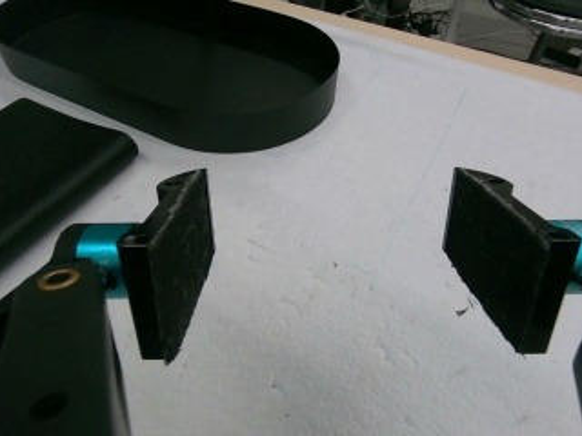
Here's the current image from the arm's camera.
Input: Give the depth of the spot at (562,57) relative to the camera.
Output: 168.3 cm, roughly.
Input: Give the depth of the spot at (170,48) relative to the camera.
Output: 34.8 cm, roughly.
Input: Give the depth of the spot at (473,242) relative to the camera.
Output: 9.7 cm, roughly.
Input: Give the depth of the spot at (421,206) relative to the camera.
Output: 22.7 cm, roughly.
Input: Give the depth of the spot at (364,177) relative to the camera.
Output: 24.3 cm, roughly.
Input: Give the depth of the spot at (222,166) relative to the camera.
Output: 24.6 cm, roughly.
